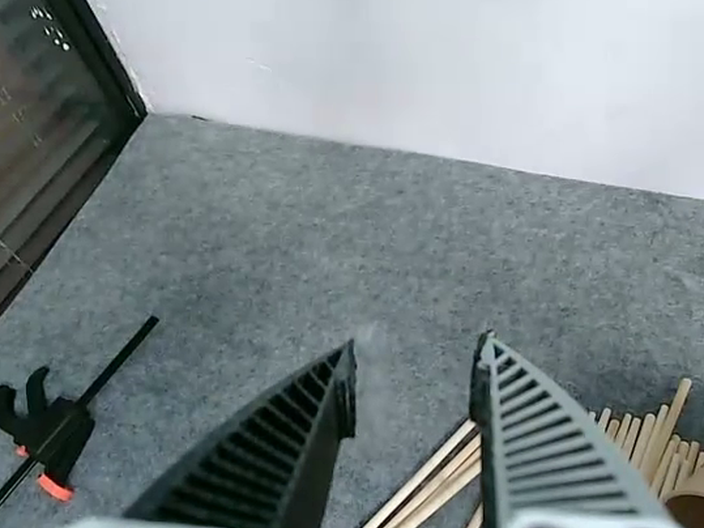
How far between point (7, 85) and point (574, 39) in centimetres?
44.2

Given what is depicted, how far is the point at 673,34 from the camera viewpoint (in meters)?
0.339

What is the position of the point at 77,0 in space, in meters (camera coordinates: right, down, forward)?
(-0.224, -0.215, 0.495)

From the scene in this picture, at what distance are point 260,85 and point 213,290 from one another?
0.182 meters

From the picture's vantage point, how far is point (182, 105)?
1.879 ft

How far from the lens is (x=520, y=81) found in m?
0.406

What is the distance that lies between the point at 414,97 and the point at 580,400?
0.821 ft

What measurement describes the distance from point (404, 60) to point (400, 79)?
17 mm

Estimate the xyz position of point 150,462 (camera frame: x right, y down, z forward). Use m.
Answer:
(-0.131, 0.129, 0.391)

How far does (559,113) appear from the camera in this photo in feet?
1.363

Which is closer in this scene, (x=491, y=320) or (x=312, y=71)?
(x=491, y=320)

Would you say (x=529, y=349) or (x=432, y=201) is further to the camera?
(x=432, y=201)

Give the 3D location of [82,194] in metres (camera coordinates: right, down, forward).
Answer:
(-0.253, -0.066, 0.568)

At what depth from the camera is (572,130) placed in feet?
1.390

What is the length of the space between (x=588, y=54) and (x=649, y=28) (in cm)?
3.8

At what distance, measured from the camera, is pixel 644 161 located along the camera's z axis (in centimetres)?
42.2

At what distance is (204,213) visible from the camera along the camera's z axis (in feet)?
1.662

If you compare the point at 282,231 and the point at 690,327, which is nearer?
the point at 690,327

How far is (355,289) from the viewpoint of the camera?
1.441ft

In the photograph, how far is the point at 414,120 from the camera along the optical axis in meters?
0.474

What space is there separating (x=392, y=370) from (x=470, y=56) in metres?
0.222
